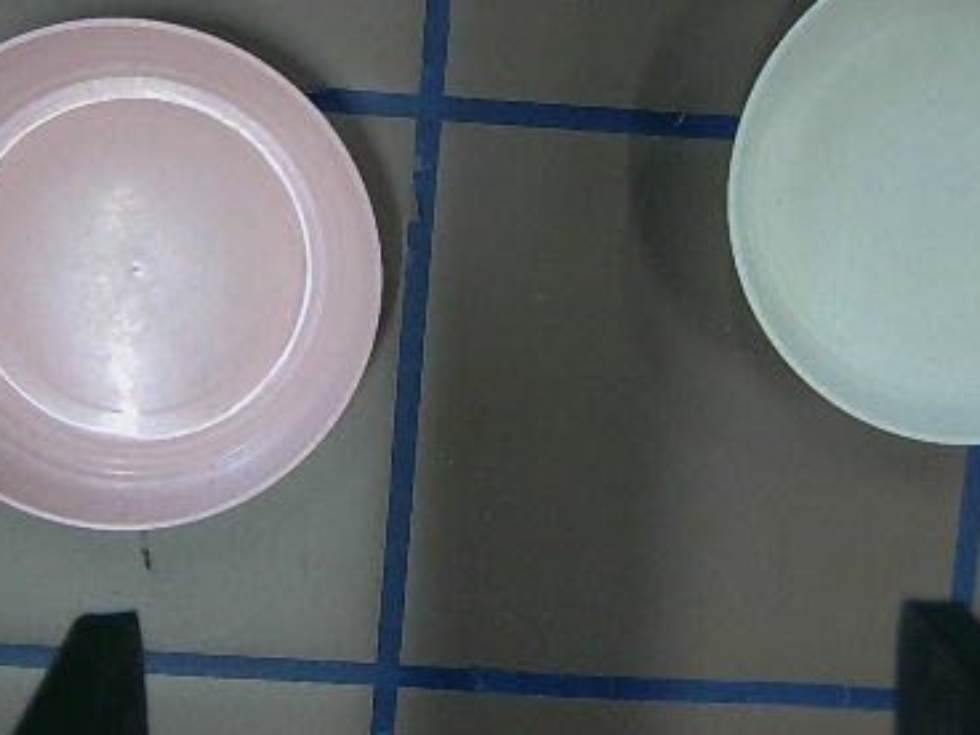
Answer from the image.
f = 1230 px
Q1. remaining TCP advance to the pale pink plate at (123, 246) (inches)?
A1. 13.6 inches.

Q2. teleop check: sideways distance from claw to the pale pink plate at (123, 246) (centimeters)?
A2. 13.5 centimeters to the left.

